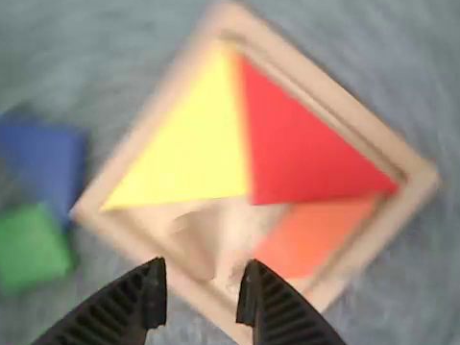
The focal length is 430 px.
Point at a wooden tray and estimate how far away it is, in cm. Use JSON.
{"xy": [421, 181], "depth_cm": 19.7}
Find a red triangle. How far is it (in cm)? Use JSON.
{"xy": [295, 151], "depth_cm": 19.6}
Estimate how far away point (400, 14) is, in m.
0.194
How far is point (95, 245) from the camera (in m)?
0.214
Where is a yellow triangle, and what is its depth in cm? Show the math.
Pixel: (190, 151)
Edge pixels: (161, 125), (248, 184)
Span in pixels = √((248 - 161)² + (184 - 125)²) = 105 px
Physical span ≈ 4.9 cm
Depth = focal length · physical span / span in pixels = 430 · 4.9 / 105 = 20.1 cm
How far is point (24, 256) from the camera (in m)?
0.206
